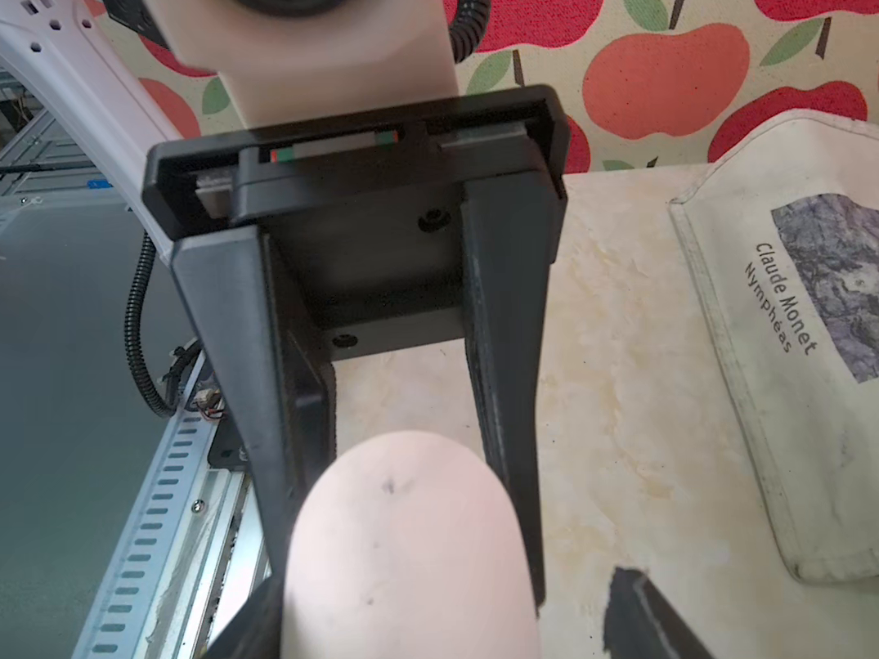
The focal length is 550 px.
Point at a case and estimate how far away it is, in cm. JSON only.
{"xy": [410, 610], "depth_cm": 8.2}
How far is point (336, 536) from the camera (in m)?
0.09
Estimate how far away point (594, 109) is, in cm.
67.2
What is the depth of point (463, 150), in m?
0.12
